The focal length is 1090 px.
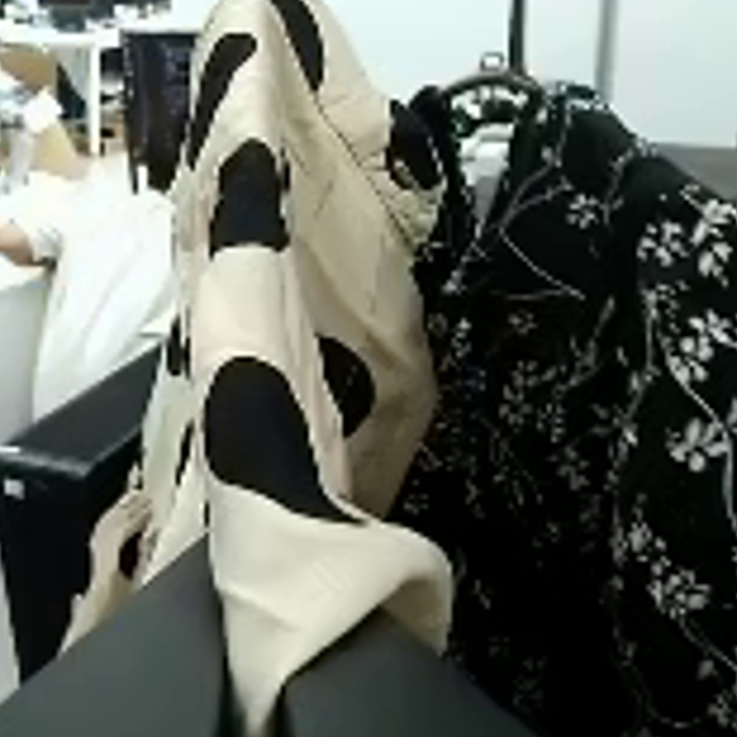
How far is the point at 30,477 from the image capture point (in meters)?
2.133

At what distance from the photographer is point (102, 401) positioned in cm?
240.6

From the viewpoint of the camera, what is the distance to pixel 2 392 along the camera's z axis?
10.148ft

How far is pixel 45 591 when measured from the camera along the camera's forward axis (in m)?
2.251

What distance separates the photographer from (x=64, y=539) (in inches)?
85.23

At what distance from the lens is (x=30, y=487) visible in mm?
2143

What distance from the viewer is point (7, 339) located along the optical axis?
306.9cm
